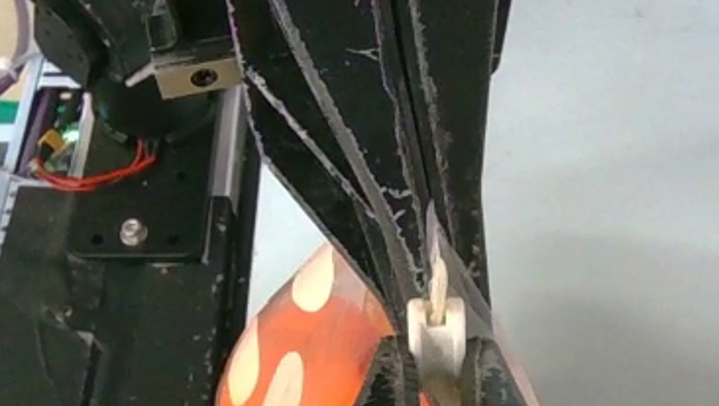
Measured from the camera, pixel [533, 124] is 50.7 cm away.
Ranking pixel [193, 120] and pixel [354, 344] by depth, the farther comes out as pixel [193, 120].
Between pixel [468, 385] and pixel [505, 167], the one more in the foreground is pixel [468, 385].
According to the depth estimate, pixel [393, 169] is 14.4 cm from the camera.
